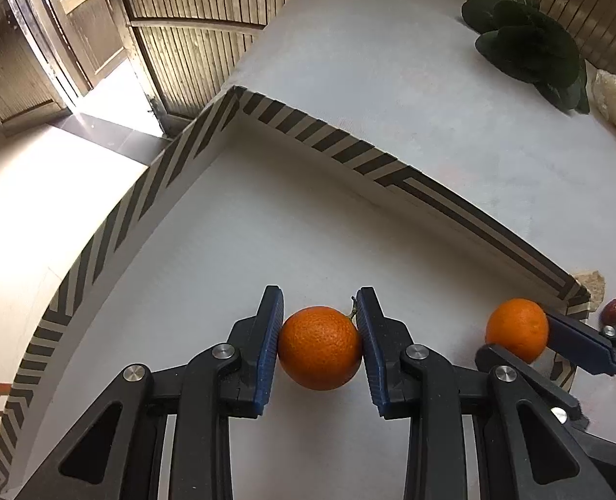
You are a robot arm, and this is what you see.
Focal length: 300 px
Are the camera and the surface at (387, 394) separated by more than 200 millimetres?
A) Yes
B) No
B)
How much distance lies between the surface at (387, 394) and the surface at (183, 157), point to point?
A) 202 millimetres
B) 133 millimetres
B)
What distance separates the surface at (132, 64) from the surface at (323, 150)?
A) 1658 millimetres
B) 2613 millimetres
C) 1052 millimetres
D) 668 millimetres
C)
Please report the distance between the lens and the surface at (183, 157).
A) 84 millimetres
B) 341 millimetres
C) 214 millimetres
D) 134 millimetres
D)
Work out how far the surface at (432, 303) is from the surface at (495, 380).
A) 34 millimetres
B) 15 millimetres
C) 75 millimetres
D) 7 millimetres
C)
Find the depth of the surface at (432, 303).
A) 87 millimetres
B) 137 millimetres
B)
